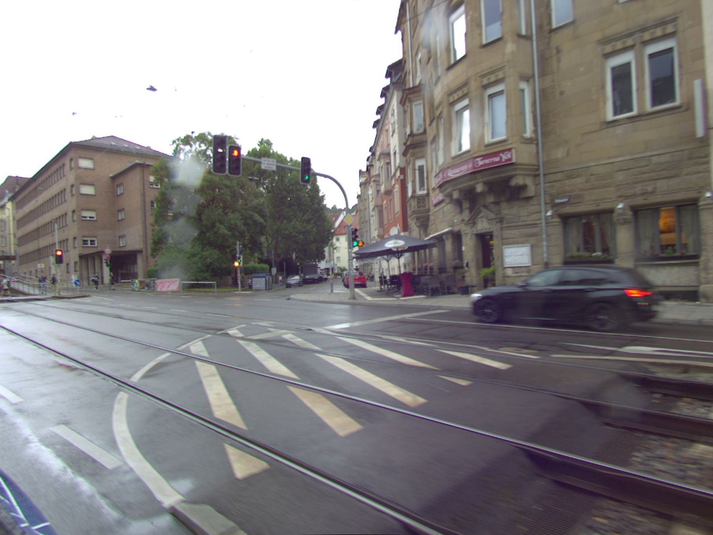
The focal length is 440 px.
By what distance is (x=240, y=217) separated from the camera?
44.8m

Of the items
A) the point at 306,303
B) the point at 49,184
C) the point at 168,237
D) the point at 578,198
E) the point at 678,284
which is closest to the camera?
the point at 678,284

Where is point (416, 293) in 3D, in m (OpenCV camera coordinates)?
(2.92, 1.21, 21.38)

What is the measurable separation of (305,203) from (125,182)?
25558mm

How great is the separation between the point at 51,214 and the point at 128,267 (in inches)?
789

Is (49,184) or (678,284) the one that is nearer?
(678,284)

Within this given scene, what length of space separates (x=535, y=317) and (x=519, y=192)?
702 centimetres

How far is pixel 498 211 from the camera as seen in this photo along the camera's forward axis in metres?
16.7

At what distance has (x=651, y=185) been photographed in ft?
43.6

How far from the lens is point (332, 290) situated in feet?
96.8

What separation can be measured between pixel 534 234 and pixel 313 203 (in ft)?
190

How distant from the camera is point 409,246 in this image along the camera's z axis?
20.2 metres

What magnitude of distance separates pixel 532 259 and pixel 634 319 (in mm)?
6891

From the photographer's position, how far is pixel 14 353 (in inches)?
347

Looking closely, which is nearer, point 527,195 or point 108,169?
point 527,195

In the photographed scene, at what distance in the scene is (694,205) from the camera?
42.7 feet

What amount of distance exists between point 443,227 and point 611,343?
1484 cm

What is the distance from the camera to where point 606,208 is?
14.1m

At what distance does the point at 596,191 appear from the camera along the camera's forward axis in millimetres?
14293

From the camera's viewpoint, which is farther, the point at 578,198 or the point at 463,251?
the point at 463,251

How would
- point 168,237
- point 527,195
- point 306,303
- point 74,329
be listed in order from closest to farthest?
point 74,329 → point 527,195 → point 306,303 → point 168,237

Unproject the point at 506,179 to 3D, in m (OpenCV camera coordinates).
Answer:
(5.44, -3.08, 16.11)

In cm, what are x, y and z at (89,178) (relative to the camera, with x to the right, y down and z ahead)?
(-3505, -1136, 5849)
